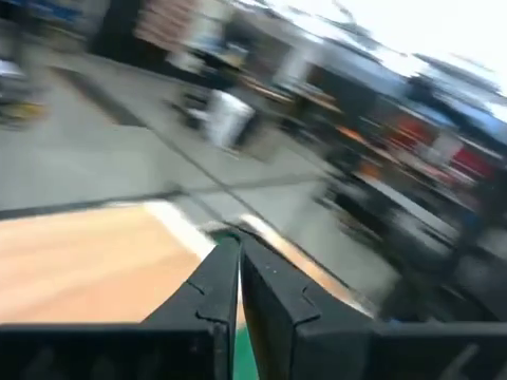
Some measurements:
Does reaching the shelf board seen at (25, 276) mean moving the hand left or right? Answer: left
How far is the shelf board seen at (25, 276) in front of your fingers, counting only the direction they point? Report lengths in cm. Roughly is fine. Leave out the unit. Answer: 13
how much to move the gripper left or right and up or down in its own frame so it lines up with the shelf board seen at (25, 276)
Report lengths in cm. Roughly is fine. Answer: 15 left / 10 down
